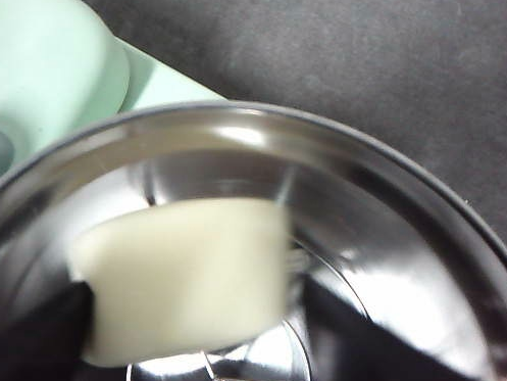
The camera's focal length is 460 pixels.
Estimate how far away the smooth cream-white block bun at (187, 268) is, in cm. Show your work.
Real size: about 4.2 cm
Endpoints: (177, 202), (201, 351)
Apparent size = sqrt((201 - 177)^2 + (351 - 202)^2) = 151 px
Depth = focal length * real size / apparent size = 460 * 4.2 / 151 = 12.8 cm
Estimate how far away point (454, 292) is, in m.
0.103
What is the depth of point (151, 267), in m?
0.122
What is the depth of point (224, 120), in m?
0.112
